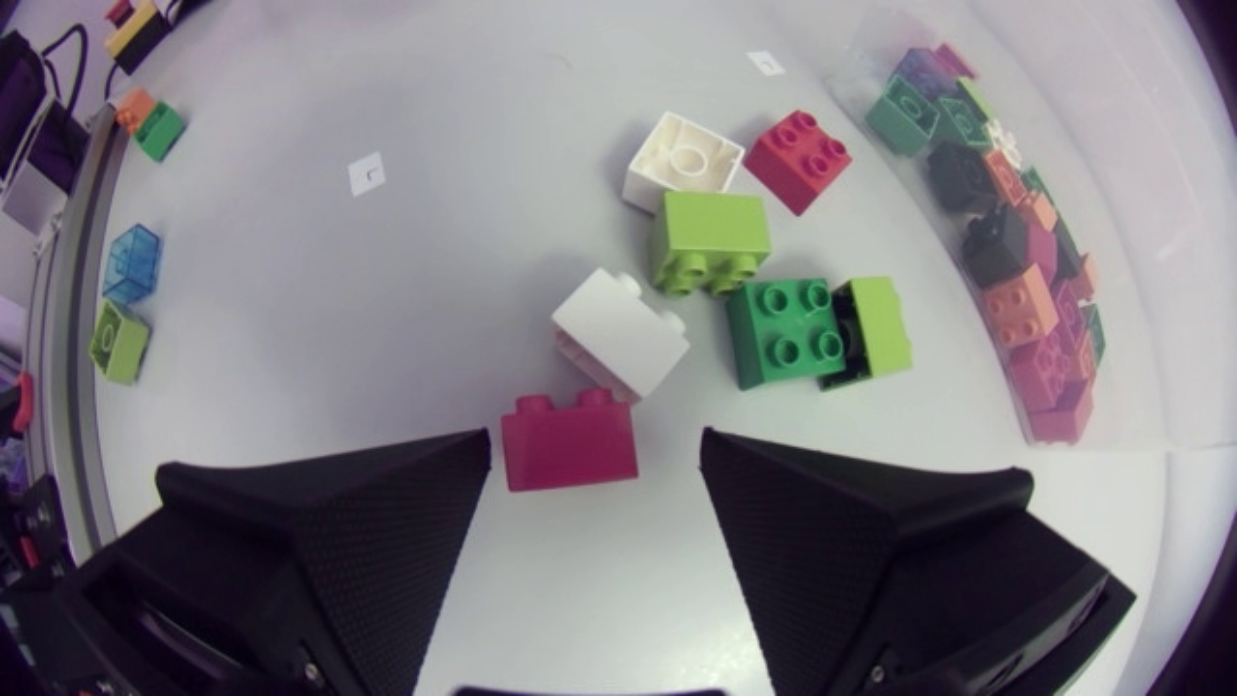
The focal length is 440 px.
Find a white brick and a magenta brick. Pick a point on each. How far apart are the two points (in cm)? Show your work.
White brick: at (619, 333), depth ≈ 11.1 cm
Magenta brick: at (571, 443), depth ≈ 10.2 cm
Gap across the image ≈ 2.9 cm
Depth gap = 11.1 − 10.2 = 0.9 cm
Straight-line distance = √(gap across the image² + depth gap²) = √(2.9² + 0.9²) = 3.0 cm
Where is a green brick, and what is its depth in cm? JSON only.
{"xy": [785, 331], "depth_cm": 12.7}
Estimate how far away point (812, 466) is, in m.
0.066
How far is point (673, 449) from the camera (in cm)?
13.4
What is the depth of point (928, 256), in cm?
16.2
